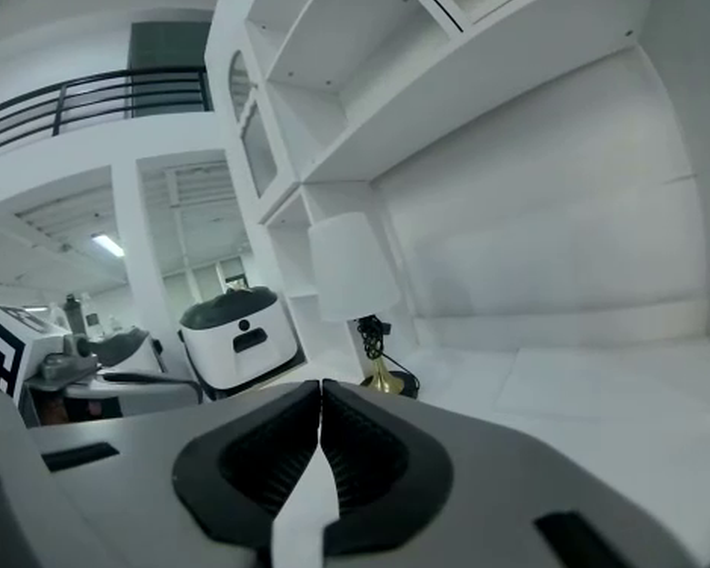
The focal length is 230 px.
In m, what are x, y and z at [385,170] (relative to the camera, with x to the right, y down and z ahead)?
(0.088, -0.303, 0.574)

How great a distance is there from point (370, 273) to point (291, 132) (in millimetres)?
400

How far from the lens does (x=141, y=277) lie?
3.898 ft

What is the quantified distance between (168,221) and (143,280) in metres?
2.162

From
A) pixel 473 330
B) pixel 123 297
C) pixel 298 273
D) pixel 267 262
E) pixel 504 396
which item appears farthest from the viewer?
pixel 123 297

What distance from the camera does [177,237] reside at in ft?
10.934

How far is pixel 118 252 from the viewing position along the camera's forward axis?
7.782 feet

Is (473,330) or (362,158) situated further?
(473,330)

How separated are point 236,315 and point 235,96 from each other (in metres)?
0.899

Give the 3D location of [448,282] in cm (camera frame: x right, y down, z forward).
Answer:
(24.2, -0.2, 58.1)

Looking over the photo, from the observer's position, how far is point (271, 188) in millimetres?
551

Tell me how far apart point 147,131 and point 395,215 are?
2226 millimetres

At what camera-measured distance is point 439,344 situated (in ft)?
2.072

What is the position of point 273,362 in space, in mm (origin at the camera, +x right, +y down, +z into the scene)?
(-384, 386, 1032)

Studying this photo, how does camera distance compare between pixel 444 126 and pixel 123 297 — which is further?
pixel 123 297

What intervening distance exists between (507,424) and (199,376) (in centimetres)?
118.5

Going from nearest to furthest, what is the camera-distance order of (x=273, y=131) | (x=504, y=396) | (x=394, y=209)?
(x=504, y=396)
(x=273, y=131)
(x=394, y=209)

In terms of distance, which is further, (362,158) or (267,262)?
(267,262)

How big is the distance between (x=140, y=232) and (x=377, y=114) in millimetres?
1828

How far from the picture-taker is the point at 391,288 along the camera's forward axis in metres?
0.398

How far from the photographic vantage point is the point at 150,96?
52.52 inches

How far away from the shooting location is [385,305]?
385 millimetres

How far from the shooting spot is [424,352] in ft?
2.081
